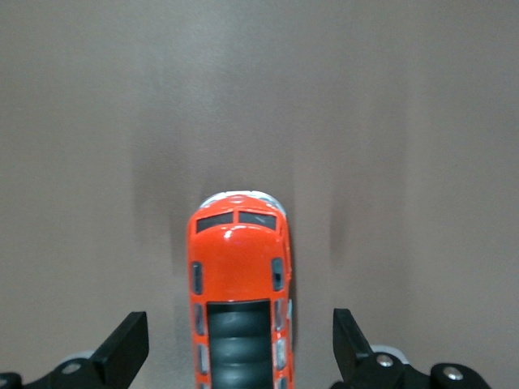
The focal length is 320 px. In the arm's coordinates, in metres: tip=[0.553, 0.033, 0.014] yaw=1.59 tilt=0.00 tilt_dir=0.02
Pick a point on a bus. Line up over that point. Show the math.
Bus: pixel (238, 275)
Spot straight below the gripper: (242, 316)
Gap right in the picture: about 0.001 m
Gap up in the picture: about 0.032 m
Picture right, in the arm's axes = (cos(yaw), sin(yaw)) = (cos(1.59), sin(1.59)) = (-0.019, 1.000)
Picture up, in the arm's axes = (-sin(yaw), cos(yaw)) = (-1.000, -0.019)
Move = gap right * picture right + gap up * picture up = 0.001 * (-0.019, 1.000) + 0.032 * (-1.000, -0.019) = (-0.032, 0.000) m
Target = tip + move = (0.553, 0.033) + (-0.032, 0.000) = (0.521, 0.033) m
Distance to move = sqrt((-0.032)^2 + 0.000^2) = 0.032 m
Lined up before moving (within 0.02 m)? 0.032 >= 0.02, so no
